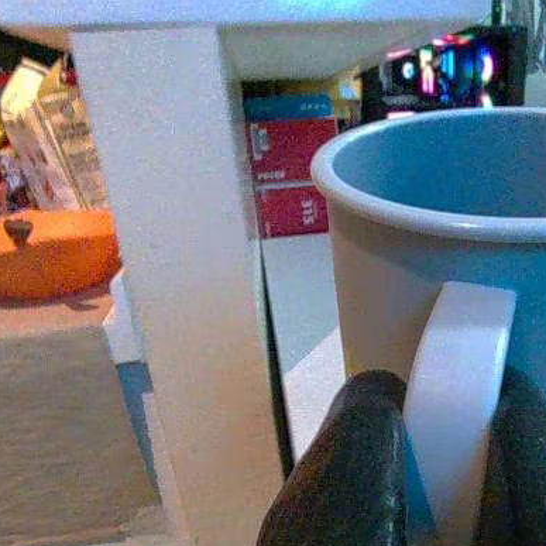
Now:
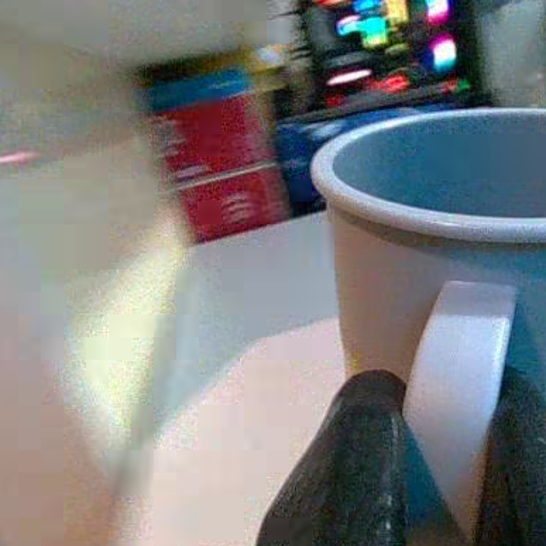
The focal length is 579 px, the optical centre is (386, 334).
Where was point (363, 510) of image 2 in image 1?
on the gripper
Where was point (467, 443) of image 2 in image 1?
moved
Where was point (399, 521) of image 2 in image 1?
on the gripper
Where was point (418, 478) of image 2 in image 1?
on the gripper
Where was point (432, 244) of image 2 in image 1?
on the gripper
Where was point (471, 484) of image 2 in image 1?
on the gripper
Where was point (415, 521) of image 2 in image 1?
on the gripper
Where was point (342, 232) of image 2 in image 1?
on the gripper
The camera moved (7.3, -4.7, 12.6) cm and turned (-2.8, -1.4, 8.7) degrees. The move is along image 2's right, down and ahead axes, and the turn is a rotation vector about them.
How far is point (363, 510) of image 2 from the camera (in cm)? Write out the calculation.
In image 1: it moves with the camera, so can't triangulate
Depth ~ 6.2 cm
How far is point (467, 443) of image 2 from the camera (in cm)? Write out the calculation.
In image 1: it moved, so can't triangulate
Depth ~ 7.5 cm
